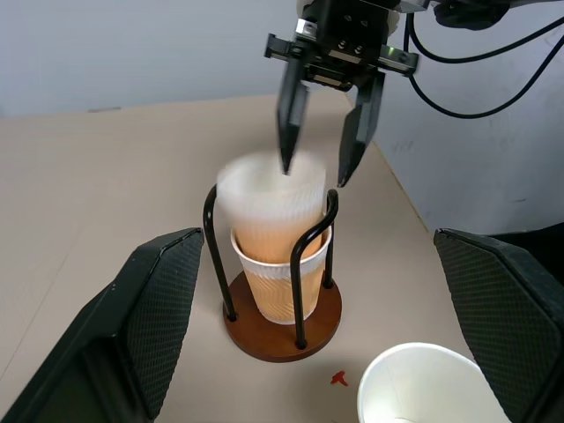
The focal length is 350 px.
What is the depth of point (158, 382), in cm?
7.1
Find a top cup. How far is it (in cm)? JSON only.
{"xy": [270, 206], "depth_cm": 21.0}
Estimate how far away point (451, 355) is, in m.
0.19
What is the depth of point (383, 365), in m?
0.19
